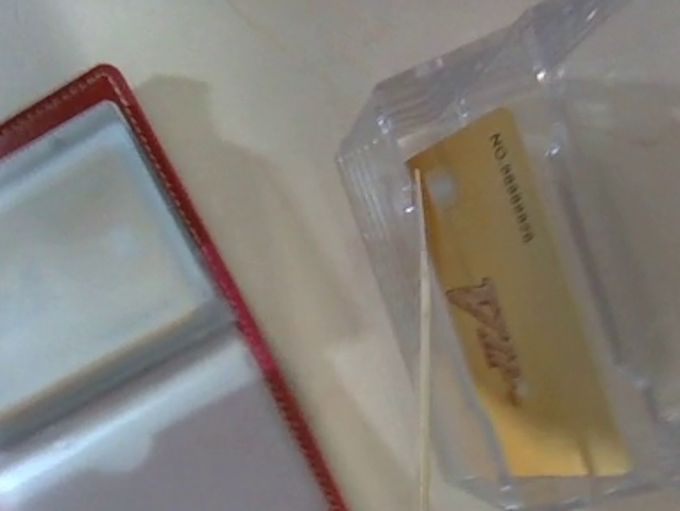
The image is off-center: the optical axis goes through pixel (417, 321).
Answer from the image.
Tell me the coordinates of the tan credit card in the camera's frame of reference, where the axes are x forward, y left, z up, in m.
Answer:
(0.159, -0.018, 0.014)
